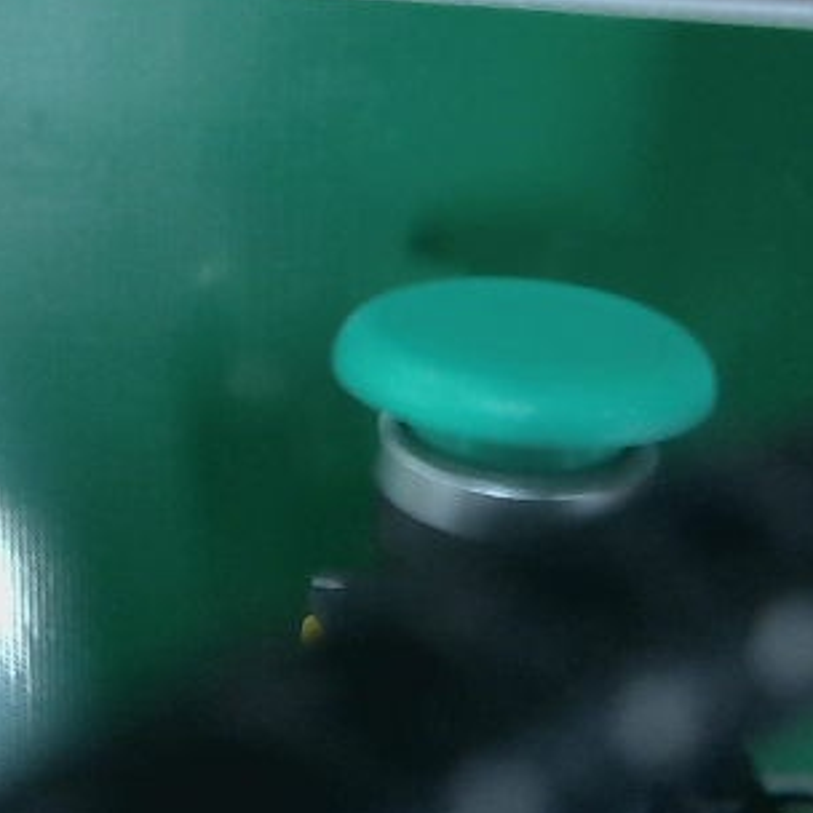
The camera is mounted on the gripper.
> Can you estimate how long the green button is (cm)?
4.0 centimeters.
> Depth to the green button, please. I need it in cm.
12.9 centimeters.
